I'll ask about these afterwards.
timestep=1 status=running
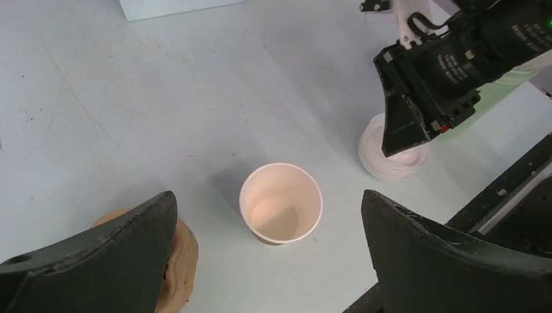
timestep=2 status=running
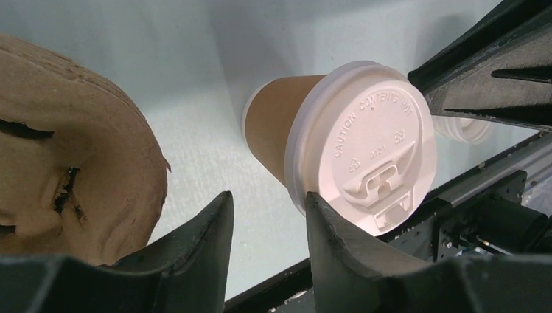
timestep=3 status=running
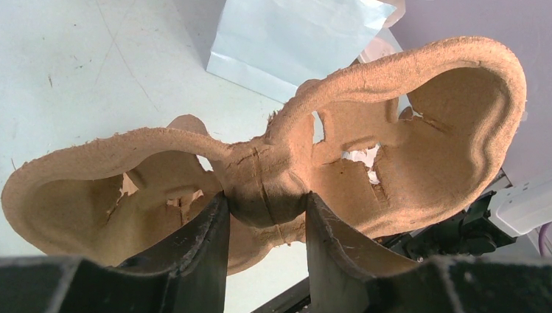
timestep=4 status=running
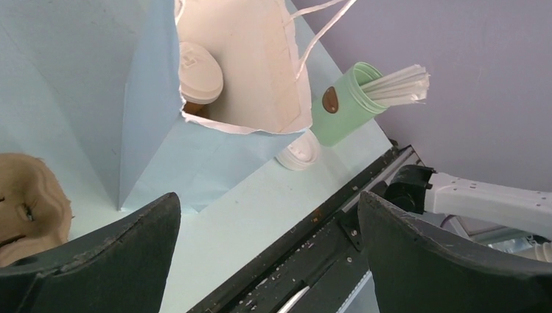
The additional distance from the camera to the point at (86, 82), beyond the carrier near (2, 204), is 14.7 cm.
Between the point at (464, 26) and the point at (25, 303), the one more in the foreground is the point at (25, 303).
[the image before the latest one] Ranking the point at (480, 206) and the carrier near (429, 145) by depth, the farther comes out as the point at (480, 206).
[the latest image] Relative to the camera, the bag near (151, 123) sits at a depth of 29.7 cm.
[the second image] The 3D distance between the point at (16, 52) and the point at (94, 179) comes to 5.5 cm.
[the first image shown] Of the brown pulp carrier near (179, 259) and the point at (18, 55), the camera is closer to the brown pulp carrier near (179, 259).
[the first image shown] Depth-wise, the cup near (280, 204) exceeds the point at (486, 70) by 16.0 cm.
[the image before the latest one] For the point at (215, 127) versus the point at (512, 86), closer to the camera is the point at (512, 86).
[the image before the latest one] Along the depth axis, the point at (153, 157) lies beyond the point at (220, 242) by 3.0 cm.
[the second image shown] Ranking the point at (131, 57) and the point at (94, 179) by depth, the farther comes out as the point at (131, 57).
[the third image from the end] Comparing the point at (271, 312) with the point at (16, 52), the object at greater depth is the point at (271, 312).
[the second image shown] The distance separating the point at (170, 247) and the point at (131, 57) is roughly 13.7 cm.
